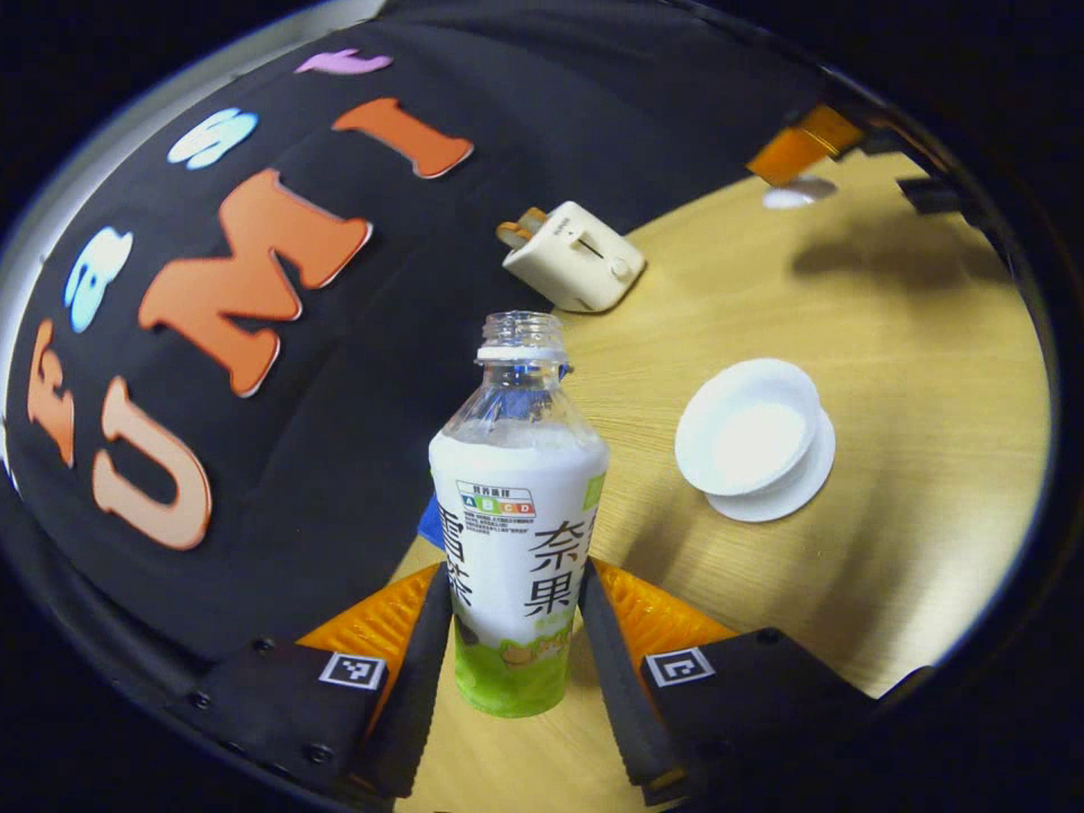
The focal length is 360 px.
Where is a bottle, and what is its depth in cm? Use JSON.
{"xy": [516, 449], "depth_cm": 9.5}
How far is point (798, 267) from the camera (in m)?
0.227
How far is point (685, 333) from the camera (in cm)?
34.2
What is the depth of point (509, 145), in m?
0.595
